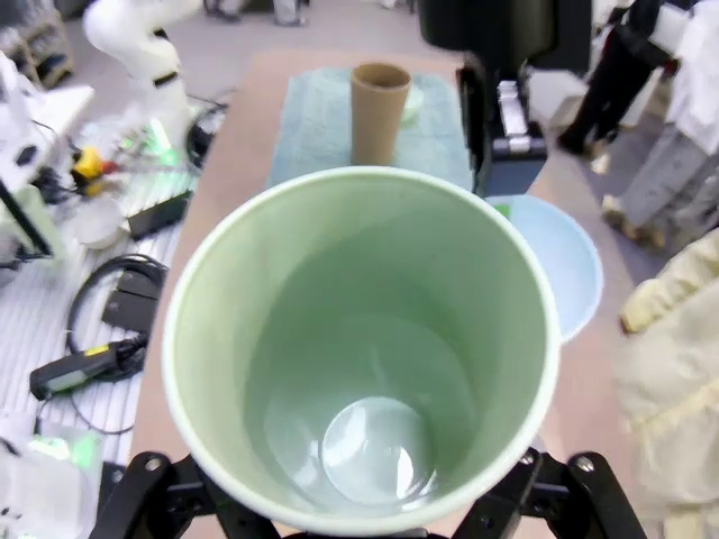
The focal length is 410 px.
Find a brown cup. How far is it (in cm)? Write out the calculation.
Position in the image: (373, 139)
Edge pixels: (352, 113), (402, 115)
Span in the image = sqrt((402 - 352)**2 + (115 - 113)**2) = 50 px
Physical span ~ 6.9 cm
Depth = focal length * physical span / span in the image = 410 * 6.9 / 50 = 56.6 cm
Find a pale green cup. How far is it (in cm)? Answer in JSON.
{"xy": [361, 350], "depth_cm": 17.3}
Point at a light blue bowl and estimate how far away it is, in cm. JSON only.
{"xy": [565, 249], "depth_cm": 22.8}
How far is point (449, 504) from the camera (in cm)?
6.5
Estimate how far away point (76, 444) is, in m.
0.477
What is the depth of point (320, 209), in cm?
12.4
